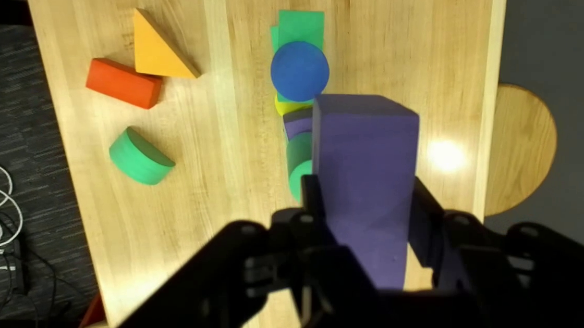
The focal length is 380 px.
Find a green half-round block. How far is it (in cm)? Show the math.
Pixel: (141, 161)
Edges: (116, 140), (162, 179)
Size in pixels = √((162 − 116)² + (179 − 140)²) = 60 px
Physical size ≈ 7.6 cm
Distance = focal length × physical size ÷ size in pixels = 380 × 7.6 ÷ 60 = 48.1 cm
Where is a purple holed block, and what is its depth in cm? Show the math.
Pixel: (364, 126)
Edges: (321, 190), (412, 192)
Size in pixels = √((412 − 321)² + (192 − 190)²) = 91 px
Physical size ≈ 3.7 cm
Distance = focal length × physical size ÷ size in pixels = 380 × 3.7 ÷ 91 = 15.5 cm
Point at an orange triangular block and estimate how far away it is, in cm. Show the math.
Pixel: (160, 59)
Edges: (135, 69), (170, 39)
Size in pixels = √((170 − 135)² + (69 − 39)²) = 46 px
Physical size ≈ 5.5 cm
Distance = focal length × physical size ÷ size in pixels = 380 × 5.5 ÷ 46 = 45.4 cm
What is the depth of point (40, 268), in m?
1.428
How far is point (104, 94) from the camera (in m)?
0.499
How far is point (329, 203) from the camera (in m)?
0.155
